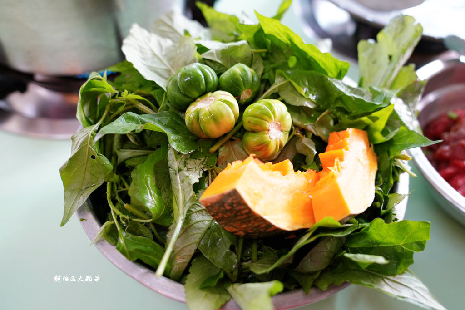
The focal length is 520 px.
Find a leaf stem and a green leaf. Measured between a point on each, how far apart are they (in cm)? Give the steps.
Leaf stem: pixel (169, 249), depth: about 47.0 cm
Green leaf: pixel (181, 194), depth: about 52.0 cm
Gap in the image plane: about 4.8 cm
Depth gap = 52.0 - 47.0 = 5.0 cm
Distance = sqrt(gap in the image plane^2 + depth gap^2) = sqrt(4.8^2 + 5.0^2) = 6.9 cm
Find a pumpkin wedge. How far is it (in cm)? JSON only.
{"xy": [260, 197], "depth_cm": 48.4}
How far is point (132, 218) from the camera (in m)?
0.536
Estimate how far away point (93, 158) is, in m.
0.551
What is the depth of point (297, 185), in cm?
51.1
